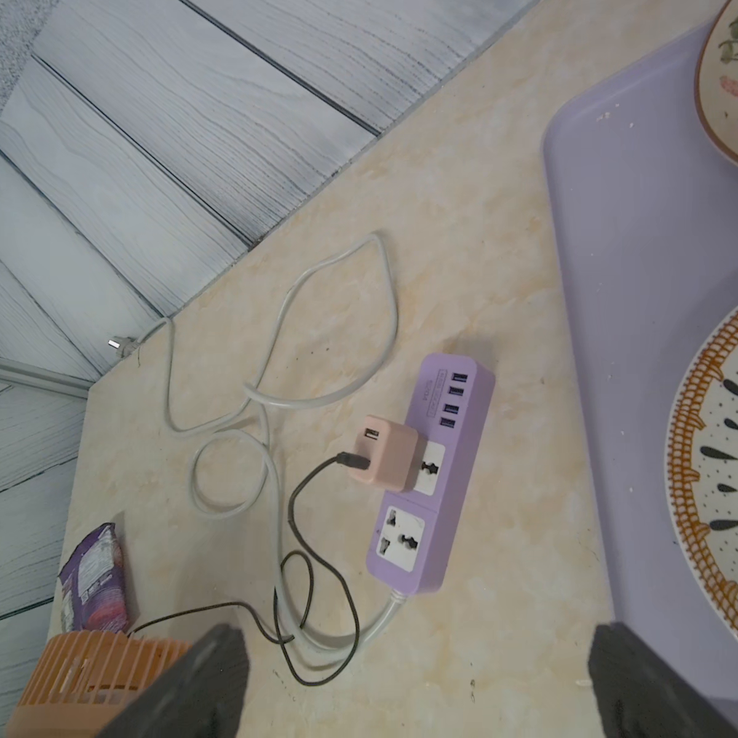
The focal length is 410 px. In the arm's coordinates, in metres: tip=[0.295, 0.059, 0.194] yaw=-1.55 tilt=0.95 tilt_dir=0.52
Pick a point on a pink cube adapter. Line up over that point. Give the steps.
Pink cube adapter: pixel (385, 453)
Where the gripper would land: (599, 574)
Gap right in the picture: about -0.115 m
Gap up in the picture: about 0.067 m
Picture right, in the arm's axes = (cos(yaw), sin(yaw)) = (cos(-1.55), sin(-1.55)) = (0.021, -1.000)
Picture up, in the arm's axes = (-sin(yaw), cos(yaw)) = (1.000, 0.021)
Move = gap right * picture right + gap up * picture up = -0.115 * (0.021, -1.000) + 0.067 * (1.000, 0.021) = (0.065, 0.116) m
Target = tip + move = (0.295, 0.059) + (0.065, 0.116) = (0.360, 0.175) m
Distance to move = sqrt(0.065^2 + 0.116^2) = 0.133 m
Already lined up (within 0.02 m)? 0.133 >= 0.02, so no
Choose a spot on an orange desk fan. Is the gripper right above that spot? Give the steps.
Orange desk fan: pixel (90, 678)
Where the gripper would land: (599, 574)
Gap right in the picture: about -0.342 m
Gap up in the picture: about -0.075 m
Picture right, in the arm's axes = (cos(yaw), sin(yaw)) = (cos(-1.55), sin(-1.55)) = (0.021, -1.000)
Picture up, in the arm's axes = (-sin(yaw), cos(yaw)) = (1.000, 0.021)
Move = gap right * picture right + gap up * picture up = -0.342 * (0.021, -1.000) + (-0.075) * (1.000, 0.021) = (-0.082, 0.340) m
Target = tip + move = (0.295, 0.059) + (-0.082, 0.340) = (0.213, 0.399) m
Distance to move = sqrt((-0.082)^2 + 0.340^2) = 0.350 m
Lined up (within 0.02 m)? 0.350 >= 0.02, so no
